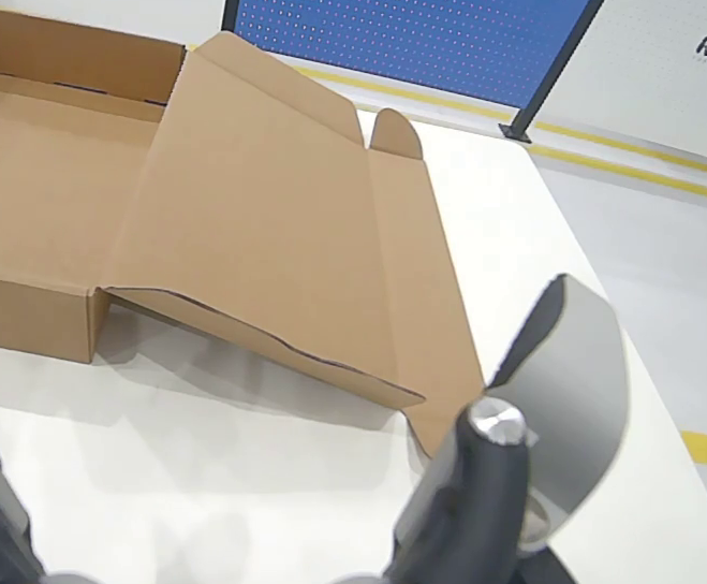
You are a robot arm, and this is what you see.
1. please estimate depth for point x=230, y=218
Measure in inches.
13.4 inches
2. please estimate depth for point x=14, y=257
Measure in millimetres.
313 millimetres
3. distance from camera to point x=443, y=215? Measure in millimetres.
518 millimetres
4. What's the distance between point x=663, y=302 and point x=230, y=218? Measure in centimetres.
207.4 centimetres
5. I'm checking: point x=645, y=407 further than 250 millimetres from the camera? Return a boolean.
true
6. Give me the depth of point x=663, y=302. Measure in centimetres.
206.5 centimetres
